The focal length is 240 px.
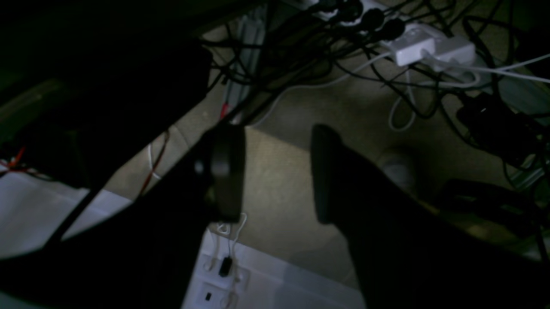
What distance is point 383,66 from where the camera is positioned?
0.451m

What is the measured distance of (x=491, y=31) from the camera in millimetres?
396

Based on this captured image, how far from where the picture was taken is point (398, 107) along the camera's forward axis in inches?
19.48

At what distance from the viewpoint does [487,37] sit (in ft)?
1.319
